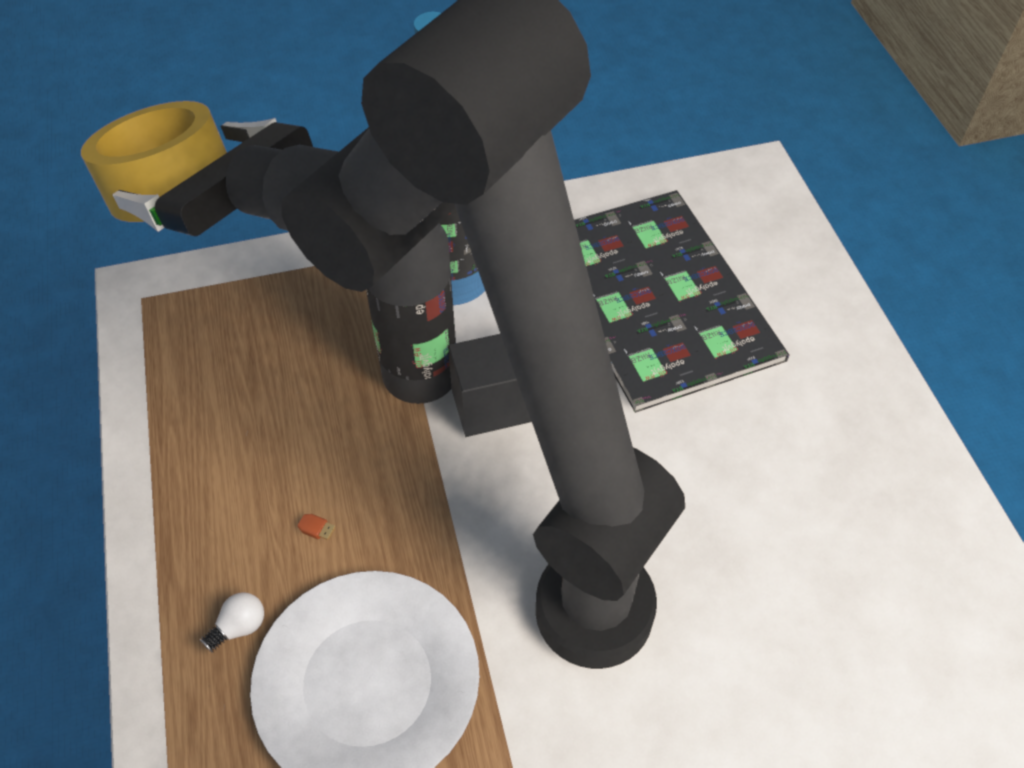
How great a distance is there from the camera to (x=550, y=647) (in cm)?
84.0

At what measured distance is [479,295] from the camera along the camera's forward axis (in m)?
1.064

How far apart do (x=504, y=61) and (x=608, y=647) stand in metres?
0.511

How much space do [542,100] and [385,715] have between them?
53.5cm

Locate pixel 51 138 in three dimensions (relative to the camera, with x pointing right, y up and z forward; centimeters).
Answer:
(-116.9, 62.3, 256.3)

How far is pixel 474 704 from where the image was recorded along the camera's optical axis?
80.3cm

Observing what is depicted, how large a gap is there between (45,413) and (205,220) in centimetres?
159.8

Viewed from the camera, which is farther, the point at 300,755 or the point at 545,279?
the point at 300,755

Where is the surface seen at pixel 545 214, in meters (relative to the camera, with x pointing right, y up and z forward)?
(0.017, 0.086, 0.512)

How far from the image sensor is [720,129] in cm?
258.1

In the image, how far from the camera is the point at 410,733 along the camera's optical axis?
2.621ft

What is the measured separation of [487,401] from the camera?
923 mm

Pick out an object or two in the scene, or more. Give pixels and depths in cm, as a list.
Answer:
- book (670, 303): 104.3 cm

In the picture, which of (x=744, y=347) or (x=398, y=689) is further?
(x=744, y=347)

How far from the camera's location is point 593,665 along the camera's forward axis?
0.825 metres

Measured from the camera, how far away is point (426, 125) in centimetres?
46.3

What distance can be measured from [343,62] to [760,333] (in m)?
2.028

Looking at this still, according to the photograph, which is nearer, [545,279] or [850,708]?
[545,279]
